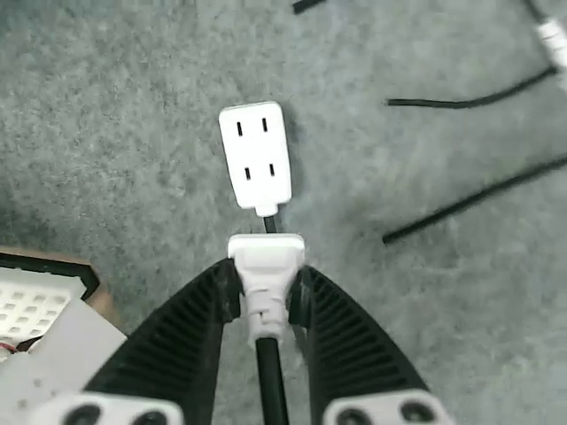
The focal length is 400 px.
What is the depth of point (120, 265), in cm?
23.5
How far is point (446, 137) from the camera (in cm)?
22.2
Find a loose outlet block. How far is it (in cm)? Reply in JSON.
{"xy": [254, 155], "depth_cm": 19.8}
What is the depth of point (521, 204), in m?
0.240
